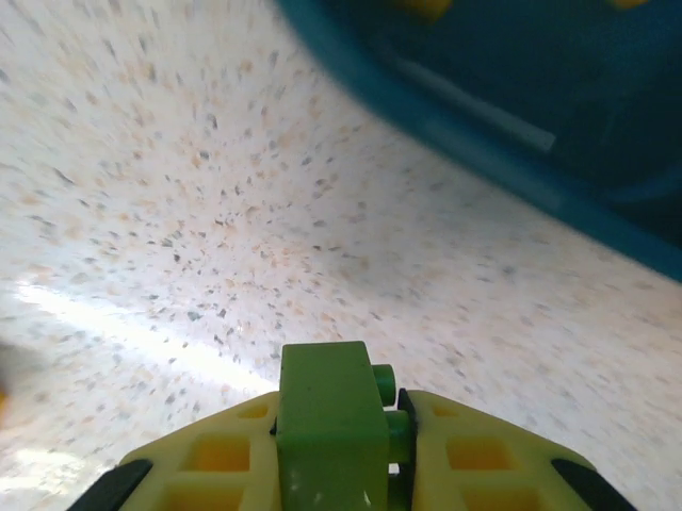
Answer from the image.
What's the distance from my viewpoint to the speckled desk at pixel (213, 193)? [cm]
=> 13.4 cm
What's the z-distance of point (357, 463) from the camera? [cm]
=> 6.7 cm
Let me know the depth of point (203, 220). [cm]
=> 13.6 cm
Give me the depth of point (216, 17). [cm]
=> 12.2 cm
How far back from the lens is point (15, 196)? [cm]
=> 13.2 cm
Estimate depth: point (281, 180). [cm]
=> 13.4 cm
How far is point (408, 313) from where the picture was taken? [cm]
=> 14.7 cm
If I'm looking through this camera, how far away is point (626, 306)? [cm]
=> 15.0 cm
